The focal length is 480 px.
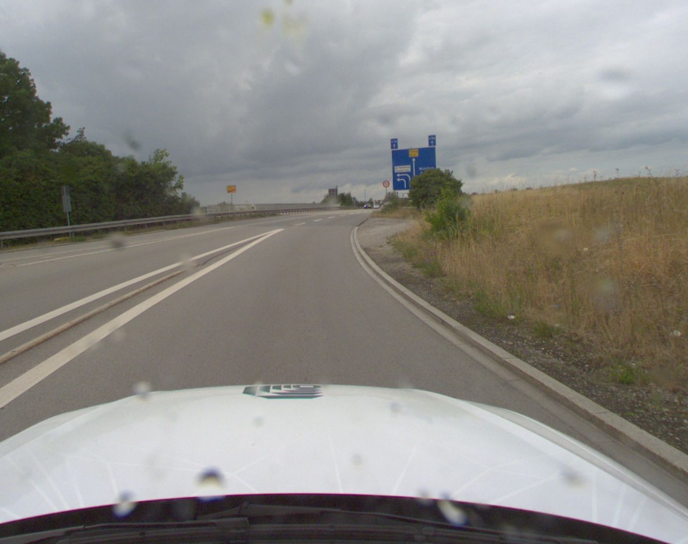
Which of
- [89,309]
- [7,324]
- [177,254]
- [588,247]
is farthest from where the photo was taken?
[177,254]

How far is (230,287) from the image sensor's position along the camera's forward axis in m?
9.10

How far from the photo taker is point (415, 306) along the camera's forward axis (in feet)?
24.6

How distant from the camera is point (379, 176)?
135 ft

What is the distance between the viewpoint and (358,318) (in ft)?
22.2

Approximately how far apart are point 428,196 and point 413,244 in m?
19.9

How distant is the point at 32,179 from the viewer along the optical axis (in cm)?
2507

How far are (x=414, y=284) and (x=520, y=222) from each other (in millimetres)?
3460

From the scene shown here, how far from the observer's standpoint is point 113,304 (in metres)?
7.37

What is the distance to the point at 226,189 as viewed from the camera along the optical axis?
40709mm

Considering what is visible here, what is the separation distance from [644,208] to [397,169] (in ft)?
107

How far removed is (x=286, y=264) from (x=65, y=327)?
7.09 metres

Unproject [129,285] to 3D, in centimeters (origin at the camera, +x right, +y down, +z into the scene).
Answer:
(-438, 28, 929)

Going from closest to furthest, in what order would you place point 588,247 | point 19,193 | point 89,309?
point 89,309, point 588,247, point 19,193

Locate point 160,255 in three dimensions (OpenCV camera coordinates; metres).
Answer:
(-6.13, -0.53, 15.18)

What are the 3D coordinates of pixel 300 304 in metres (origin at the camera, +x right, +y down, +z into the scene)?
(-0.73, 0.48, 7.52)

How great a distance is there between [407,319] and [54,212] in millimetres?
26791

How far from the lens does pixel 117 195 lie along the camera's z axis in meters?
30.8

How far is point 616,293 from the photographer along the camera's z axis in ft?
21.1

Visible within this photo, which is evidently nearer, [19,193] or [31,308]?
[31,308]

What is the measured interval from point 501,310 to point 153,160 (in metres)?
34.6

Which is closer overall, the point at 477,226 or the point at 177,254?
the point at 477,226

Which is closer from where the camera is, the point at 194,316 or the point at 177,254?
the point at 194,316
